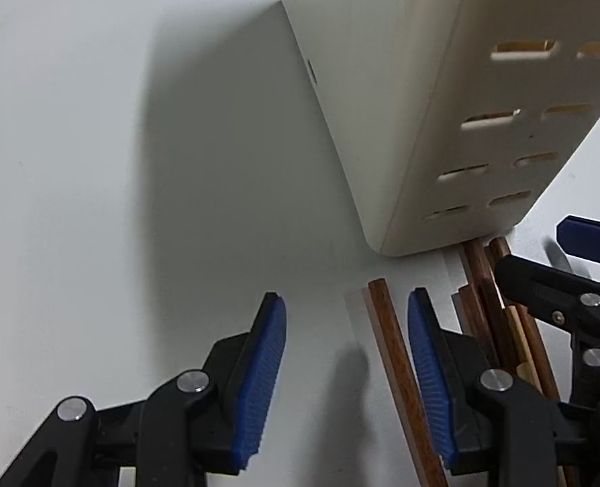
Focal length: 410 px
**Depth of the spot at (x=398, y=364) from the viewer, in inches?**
5.7 in

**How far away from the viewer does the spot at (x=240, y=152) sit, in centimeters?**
19.1 cm

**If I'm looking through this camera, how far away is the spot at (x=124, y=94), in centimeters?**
21.0 cm

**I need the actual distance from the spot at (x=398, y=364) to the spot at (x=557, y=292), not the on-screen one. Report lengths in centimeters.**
6.3 cm

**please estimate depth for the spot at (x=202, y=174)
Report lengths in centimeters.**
18.5 cm

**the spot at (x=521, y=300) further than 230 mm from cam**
No

